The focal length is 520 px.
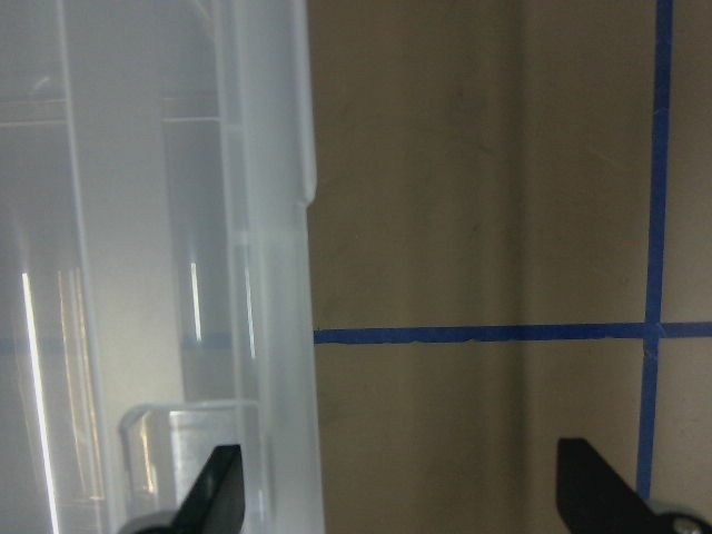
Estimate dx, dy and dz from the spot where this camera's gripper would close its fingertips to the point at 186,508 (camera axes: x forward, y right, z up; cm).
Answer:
(-4.8, -4.9, 0.5)

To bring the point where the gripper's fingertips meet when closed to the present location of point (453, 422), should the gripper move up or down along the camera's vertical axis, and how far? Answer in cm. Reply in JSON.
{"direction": "down", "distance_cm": 4.1}

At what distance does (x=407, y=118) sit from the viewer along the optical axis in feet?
1.003

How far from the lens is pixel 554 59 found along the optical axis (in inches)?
11.94

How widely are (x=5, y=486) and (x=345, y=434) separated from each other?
0.697 feet

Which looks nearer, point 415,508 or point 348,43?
point 348,43

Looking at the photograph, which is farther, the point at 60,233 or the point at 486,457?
the point at 486,457

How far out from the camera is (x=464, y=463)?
333 mm

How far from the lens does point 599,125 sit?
308 mm

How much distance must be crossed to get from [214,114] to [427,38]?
0.131 meters

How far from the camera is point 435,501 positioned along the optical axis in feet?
1.103

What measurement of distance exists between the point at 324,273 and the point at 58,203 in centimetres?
16.0

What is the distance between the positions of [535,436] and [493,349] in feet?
0.211

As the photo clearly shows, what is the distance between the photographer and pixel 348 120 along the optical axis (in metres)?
0.305

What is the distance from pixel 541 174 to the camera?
311 mm

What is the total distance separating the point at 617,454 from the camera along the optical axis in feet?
1.096

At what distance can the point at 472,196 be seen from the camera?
1.024 feet

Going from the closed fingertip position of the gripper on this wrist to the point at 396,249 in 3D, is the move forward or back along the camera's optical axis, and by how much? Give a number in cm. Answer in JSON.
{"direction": "forward", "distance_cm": 15.5}

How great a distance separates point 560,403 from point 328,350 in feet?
0.495

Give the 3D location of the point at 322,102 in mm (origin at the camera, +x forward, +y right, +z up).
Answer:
(304, -21, 96)

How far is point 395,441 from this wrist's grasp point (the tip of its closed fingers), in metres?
0.179

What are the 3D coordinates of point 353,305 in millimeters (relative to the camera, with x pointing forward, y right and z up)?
(319, -3, -24)

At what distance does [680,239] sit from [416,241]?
0.163 m

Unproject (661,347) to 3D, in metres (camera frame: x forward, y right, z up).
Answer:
(0.326, 0.191, -0.051)
